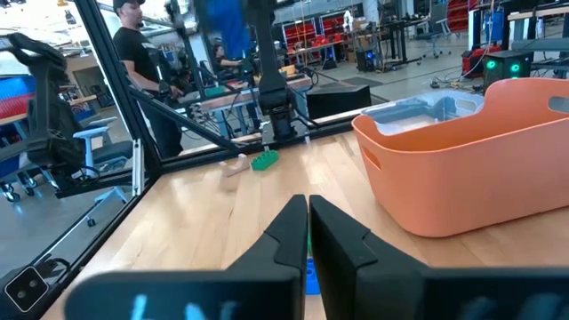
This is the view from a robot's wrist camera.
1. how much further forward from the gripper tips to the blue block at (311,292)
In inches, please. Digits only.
5.1
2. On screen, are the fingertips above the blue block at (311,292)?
yes
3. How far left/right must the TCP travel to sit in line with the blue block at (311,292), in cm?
right 1.8
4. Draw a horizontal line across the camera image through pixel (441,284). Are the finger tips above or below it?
above
